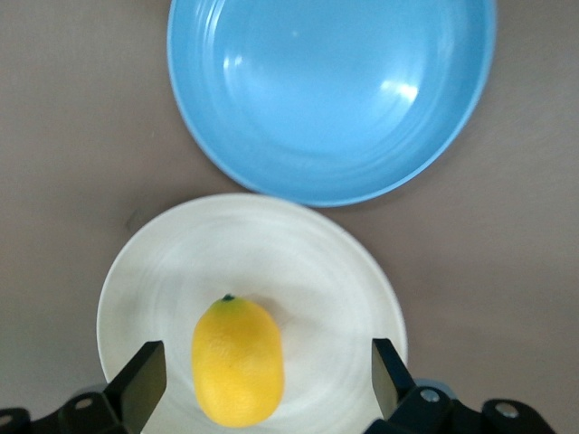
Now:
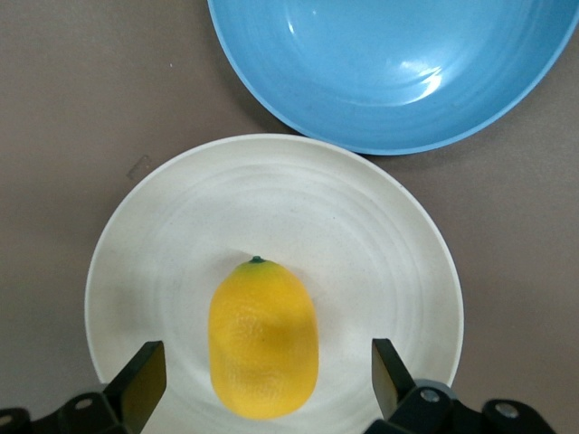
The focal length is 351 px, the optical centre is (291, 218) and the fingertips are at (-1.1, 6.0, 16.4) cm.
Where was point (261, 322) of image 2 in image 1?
[229, 351]
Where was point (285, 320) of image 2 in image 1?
[250, 348]
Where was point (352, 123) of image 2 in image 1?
[304, 175]
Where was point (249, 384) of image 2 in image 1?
[222, 400]
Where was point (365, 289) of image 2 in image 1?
[328, 313]
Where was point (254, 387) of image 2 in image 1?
[227, 402]
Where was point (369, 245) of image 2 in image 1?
[328, 276]
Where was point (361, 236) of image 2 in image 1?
[320, 269]
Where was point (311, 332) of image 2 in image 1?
[276, 354]
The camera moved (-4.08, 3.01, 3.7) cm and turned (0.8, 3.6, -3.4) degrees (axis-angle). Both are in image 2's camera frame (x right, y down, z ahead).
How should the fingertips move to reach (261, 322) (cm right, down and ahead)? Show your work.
Match in image 1: (229, 351)
Lens distortion: small
With the camera's turn undone = (229, 351) rotated by (-0.8, -3.6, 3.4) degrees = (197, 354)
Shift in x = 197 - 261 = -64 px
Pixels from centre = 197 - 291 = -94 px
Depth = (focal length * move right - pixels from centre * move ahead) / shift = (351 * (-4.08) - (-94) * 3.7) / (-64) = (-1432.08 - (-347.8)) / (-64) = -1084.28 / (-64) = 16.9 cm
Right of the camera = (x - centre x) * depth / focal length = (261 - 291) * 16.9 / 351 = -1.4 cm
Down from the camera = (y - centre y) * depth / focal length = (322 - 218) * 16.9 / 351 = 5.0 cm
From the fingertips = (right, down, depth) - fingertips = (-1.4, 5.0, 16.9) - (-1.1, 6.0, 16.4) = (-0.3, -1.0, 0.5) cm
Between the fingers? maybe
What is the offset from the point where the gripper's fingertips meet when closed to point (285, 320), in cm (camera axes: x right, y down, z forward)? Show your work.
Match in image 1: (250, 348)
Lens distortion: small
With the camera's turn undone = (250, 348) rotated by (-0.8, -3.6, 3.4) degrees = (219, 352)
Shift in x = 219 - 285 = -66 px
Pixels from centre = 219 - 291 = -72 px
Depth = (focal length * move right - pixels from centre * move ahead) / shift = (351 * (-4.08) - (-72) * 3.7) / (-66) = (-1432.08 - (-266.4)) / (-66) = -1165.68 / (-66) = 17.7 cm
Right of the camera = (x - centre x) * depth / focal length = (285 - 291) * 17.7 / 351 = -0.3 cm
Down from the camera = (y - centre y) * depth / focal length = (320 - 218) * 17.7 / 351 = 5.1 cm
From the fingertips = (right, down, depth) - fingertips = (-0.3, 5.1, 17.7) - (-1.1, 6.0, 16.4) = (0.8, -0.9, 1.3) cm
Between the fingers? maybe
